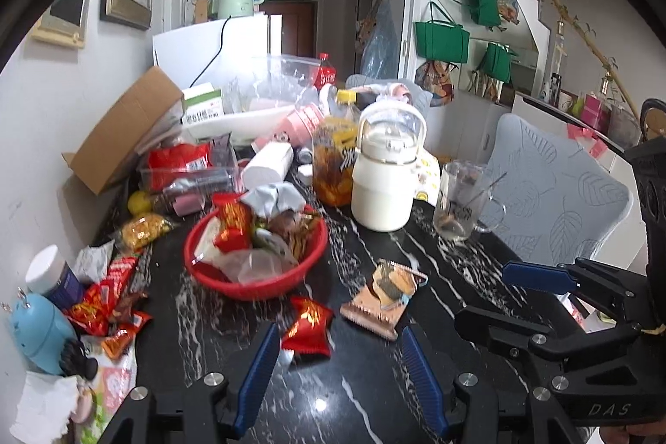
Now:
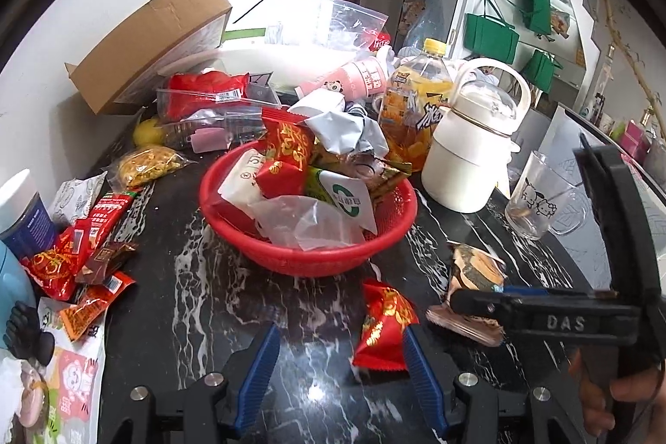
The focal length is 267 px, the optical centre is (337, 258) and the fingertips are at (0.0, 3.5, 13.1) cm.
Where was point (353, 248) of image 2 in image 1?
[279, 278]
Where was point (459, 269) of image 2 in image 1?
[373, 280]
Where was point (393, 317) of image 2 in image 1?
[306, 318]
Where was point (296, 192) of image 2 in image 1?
[242, 246]
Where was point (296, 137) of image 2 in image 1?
[235, 211]
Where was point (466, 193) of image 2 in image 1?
[383, 216]
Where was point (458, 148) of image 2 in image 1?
[367, 183]
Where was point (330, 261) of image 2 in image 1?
[265, 289]
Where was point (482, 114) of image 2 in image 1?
[379, 152]
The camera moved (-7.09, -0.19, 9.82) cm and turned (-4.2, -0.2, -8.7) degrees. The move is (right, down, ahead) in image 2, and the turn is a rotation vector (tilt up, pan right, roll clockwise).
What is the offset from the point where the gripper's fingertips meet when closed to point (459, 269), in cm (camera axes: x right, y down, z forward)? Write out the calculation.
In image 1: (373, 280)
Lens distortion: too large to triangulate
Depth: about 21.5 cm
Right of the camera: about 10.6 cm
Down from the camera: about 0.9 cm
From the fingertips = (right, down, depth) - fingertips = (10.6, 0.9, 21.5) - (0.0, 3.5, 13.1) = (10.6, -2.6, 8.4) cm
Between the fingers? no
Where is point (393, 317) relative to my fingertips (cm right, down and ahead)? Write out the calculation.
In image 1: (306, 318)
Lens distortion: small
Without the rotation = (306, 318) rotated by (4.2, 0.2, 8.7) degrees = (300, 293)
Parallax in x = 300 - 393 = -93 px
Pixels from centre = 300 - 337 = -37 px
Depth = (focal length * move right - pixels from centre * move ahead) / parallax = (267 * (-7.09) - (-37) * 9.82) / (-93) = (-1893.03 - (-363.34)) / (-93) = -1529.69 / (-93) = 16.4 cm
Right of the camera = (x - centre x) * depth / focal length = (393 - 337) * 16.4 / 267 = 3.4 cm
Down from the camera = (y - centre y) * depth / focal length = (317 - 258) * 16.4 / 267 = 3.6 cm
From the fingertips = (right, down, depth) - fingertips = (3.4, 3.6, 16.4) - (0.0, 3.5, 13.1) = (3.4, 0.1, 3.3) cm
Between the fingers? no
